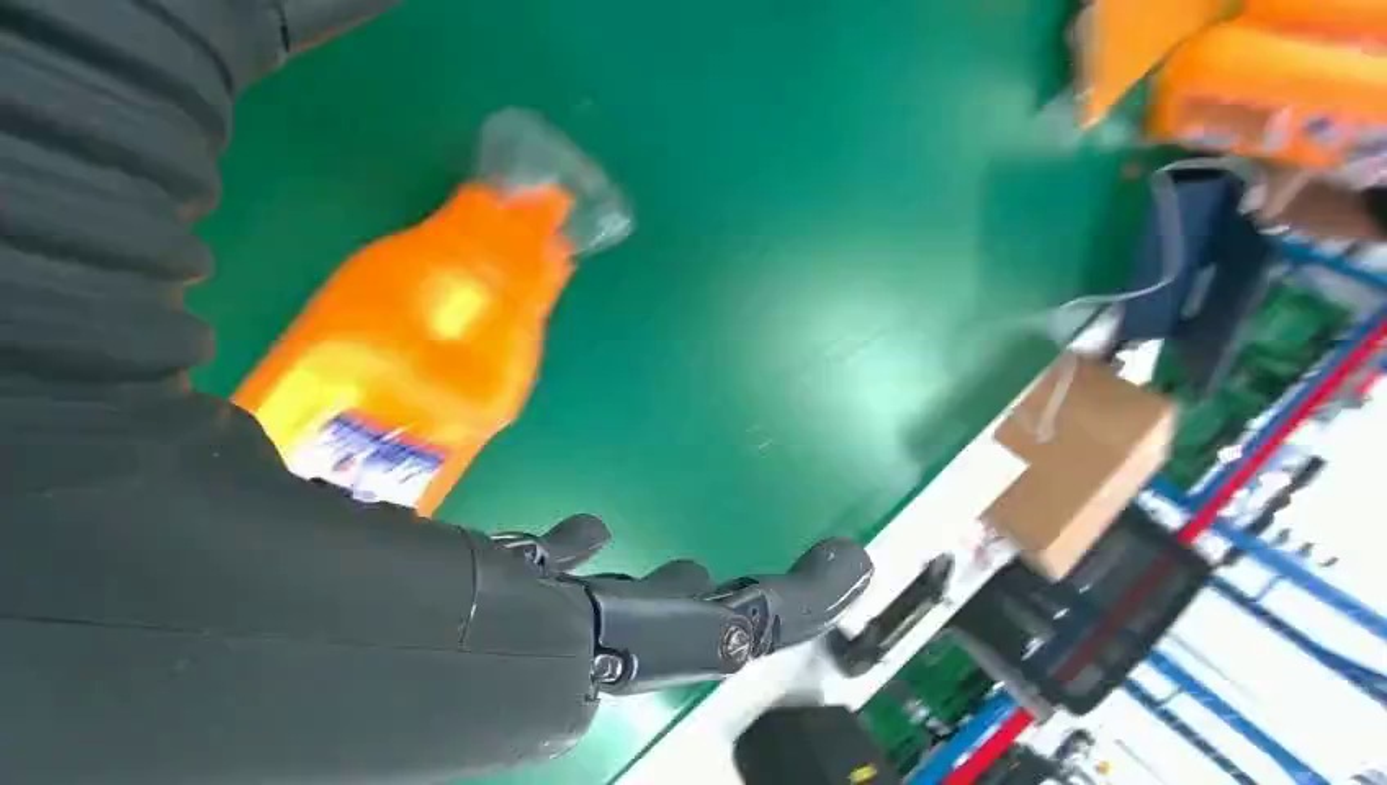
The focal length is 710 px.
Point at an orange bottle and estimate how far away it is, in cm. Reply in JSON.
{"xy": [391, 380], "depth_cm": 22.0}
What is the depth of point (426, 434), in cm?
23.6
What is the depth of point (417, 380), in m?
0.223
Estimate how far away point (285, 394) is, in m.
0.218
